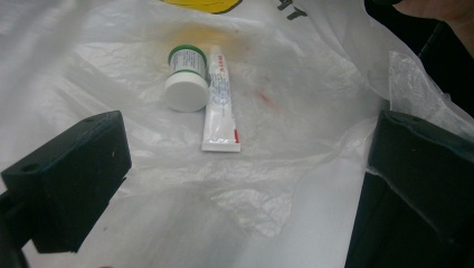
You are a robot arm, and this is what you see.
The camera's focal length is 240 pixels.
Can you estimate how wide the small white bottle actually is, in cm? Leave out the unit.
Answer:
3.3
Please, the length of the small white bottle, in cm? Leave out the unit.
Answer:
6.6
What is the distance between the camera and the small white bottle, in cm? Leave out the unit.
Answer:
21.5
